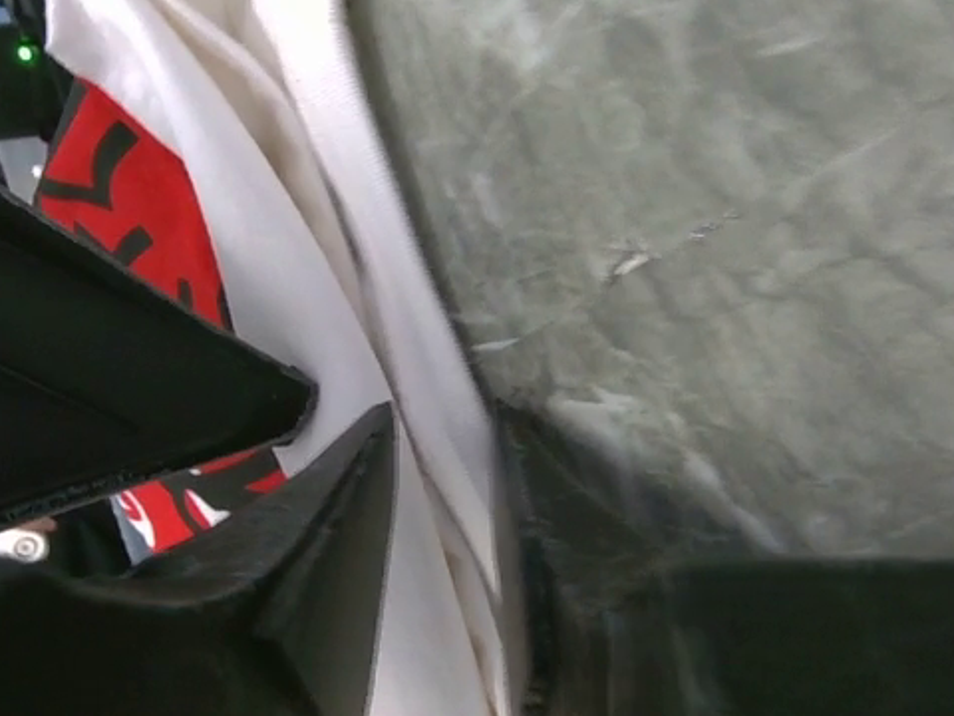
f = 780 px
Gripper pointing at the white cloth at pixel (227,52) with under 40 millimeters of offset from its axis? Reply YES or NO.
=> NO
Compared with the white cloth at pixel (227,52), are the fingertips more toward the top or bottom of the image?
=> bottom
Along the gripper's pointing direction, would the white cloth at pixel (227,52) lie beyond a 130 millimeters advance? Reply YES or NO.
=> NO
